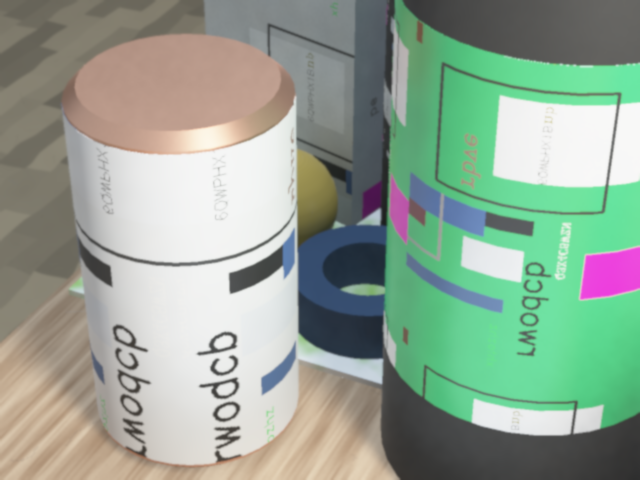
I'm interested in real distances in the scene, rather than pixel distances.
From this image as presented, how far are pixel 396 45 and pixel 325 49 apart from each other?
0.485 feet

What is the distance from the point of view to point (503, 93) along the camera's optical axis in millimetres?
329

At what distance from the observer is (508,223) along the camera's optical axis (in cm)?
34.9

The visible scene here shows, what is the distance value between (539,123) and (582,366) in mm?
77

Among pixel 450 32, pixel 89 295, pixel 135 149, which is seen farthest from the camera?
pixel 89 295

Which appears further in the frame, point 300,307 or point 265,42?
point 265,42

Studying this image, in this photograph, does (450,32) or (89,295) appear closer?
(450,32)

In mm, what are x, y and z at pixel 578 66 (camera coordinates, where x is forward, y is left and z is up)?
(320, -60, 40)

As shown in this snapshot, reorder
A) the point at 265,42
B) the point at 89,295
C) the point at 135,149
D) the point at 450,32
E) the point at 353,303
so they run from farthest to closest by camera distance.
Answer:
1. the point at 265,42
2. the point at 353,303
3. the point at 89,295
4. the point at 135,149
5. the point at 450,32

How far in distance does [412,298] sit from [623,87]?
0.303 feet

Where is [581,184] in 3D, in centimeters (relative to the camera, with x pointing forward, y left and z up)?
(33.8, -6.4, 1.4)

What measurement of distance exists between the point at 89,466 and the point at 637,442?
0.554 ft

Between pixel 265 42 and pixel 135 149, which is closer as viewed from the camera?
pixel 135 149

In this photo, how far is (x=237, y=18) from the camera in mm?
529

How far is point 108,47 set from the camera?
7.517ft

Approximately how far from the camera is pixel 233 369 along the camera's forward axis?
1.349 feet

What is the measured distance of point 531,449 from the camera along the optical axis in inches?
15.30

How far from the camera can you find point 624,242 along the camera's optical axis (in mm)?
351

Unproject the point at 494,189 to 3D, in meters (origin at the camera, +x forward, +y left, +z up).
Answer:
(0.345, -0.044, 0.013)

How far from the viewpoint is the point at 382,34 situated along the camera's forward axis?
19.94 inches

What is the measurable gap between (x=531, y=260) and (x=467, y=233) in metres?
0.018

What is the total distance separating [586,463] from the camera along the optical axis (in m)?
0.394

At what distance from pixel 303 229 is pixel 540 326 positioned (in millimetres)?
152
